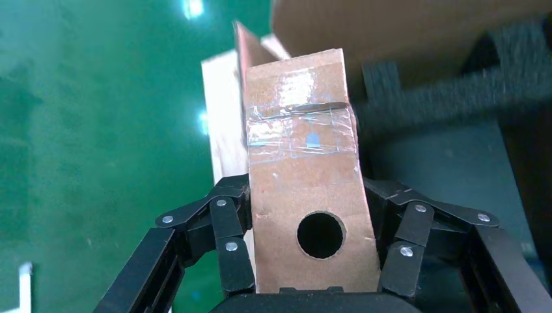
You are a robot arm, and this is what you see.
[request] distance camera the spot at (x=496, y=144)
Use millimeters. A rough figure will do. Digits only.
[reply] 358
